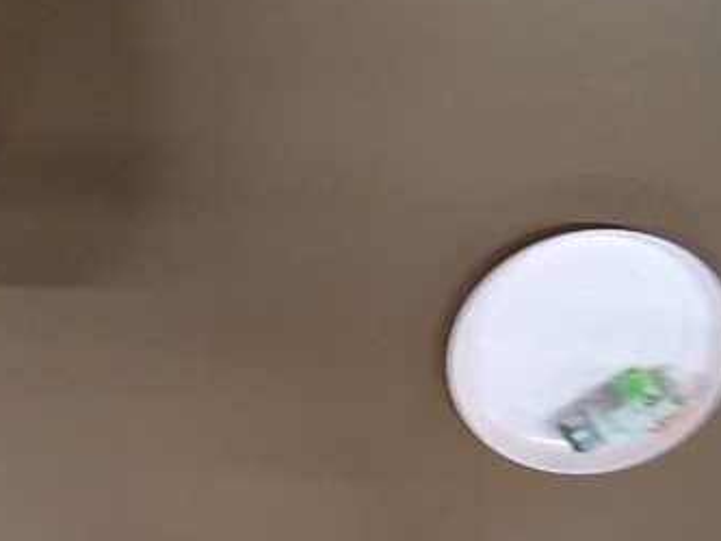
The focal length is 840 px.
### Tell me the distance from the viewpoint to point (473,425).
Around 0.592 m

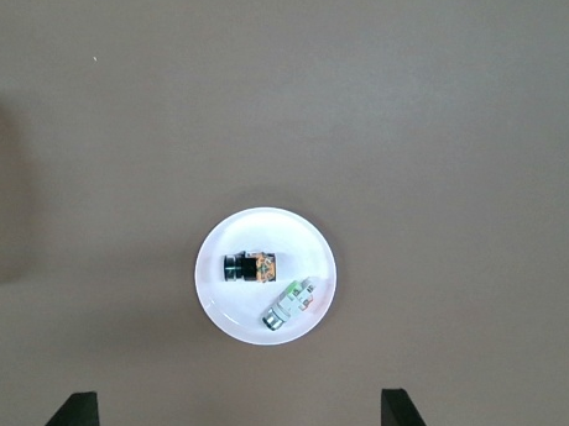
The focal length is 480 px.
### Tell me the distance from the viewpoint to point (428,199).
Around 0.629 m

